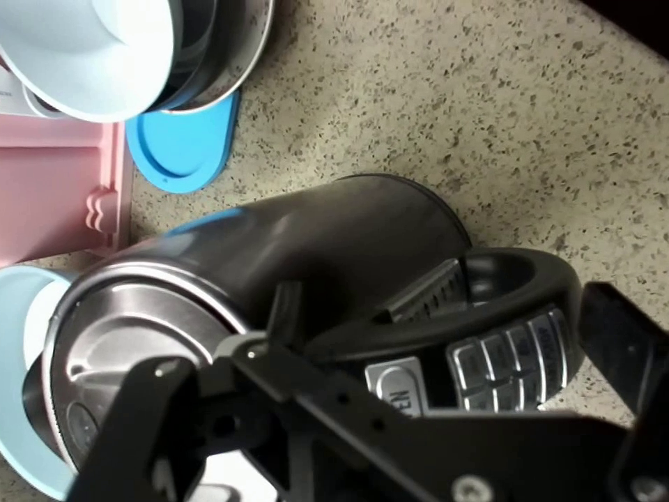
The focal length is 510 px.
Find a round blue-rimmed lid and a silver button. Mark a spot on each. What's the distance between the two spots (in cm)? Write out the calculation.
Round blue-rimmed lid: pixel (180, 143), depth ≈ 44.2 cm
Silver button: pixel (468, 360), depth ≈ 15.6 cm
Offset in the image plane ≈ 22.2 cm
Depth offset = 44.2 − 15.6 = 28.6 cm
Total distance = √(offset in the image plane² + depth offset²) = √(22.2² + 28.6²) = 36.2 cm
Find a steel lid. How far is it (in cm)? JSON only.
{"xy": [137, 321], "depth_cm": 18.6}
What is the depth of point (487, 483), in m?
0.071
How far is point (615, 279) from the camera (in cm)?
33.7
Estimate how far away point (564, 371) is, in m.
0.174
